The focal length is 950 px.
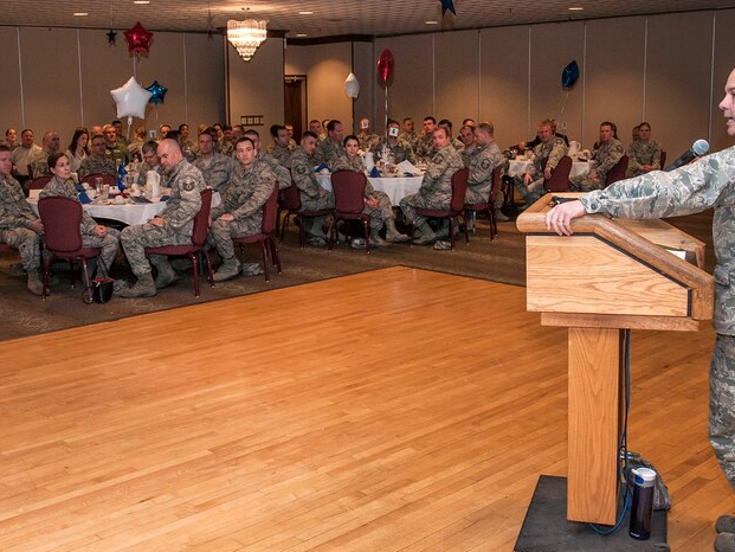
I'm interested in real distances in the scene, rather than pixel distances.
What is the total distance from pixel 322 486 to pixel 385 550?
2.20 ft

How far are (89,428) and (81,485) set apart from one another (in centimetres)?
79

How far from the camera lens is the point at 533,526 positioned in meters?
3.67

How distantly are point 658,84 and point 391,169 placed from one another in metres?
7.43

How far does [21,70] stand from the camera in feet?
56.3

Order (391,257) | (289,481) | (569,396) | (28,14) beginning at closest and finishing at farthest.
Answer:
(569,396) < (289,481) < (391,257) < (28,14)

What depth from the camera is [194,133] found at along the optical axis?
65.0ft

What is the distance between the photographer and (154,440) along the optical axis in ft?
15.7

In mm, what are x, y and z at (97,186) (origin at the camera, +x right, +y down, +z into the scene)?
(-2795, -926, 9649)

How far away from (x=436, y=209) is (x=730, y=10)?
8100 mm

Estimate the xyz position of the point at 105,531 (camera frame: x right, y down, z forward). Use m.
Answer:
(-1.05, 1.02, 3.74)

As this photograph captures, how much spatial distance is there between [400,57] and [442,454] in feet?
60.7

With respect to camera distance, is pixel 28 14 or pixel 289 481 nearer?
pixel 289 481

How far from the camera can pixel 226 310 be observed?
306 inches

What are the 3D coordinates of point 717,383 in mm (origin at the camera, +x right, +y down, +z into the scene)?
(1171, 359, 3251)

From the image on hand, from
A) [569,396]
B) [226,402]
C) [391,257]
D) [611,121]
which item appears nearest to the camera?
[569,396]

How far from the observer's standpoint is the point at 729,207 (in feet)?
10.2

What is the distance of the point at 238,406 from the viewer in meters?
5.30

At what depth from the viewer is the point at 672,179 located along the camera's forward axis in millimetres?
3026

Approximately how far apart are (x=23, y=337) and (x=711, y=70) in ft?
42.9

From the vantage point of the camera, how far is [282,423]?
198 inches

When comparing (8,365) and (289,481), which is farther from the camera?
(8,365)

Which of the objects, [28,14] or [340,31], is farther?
[340,31]
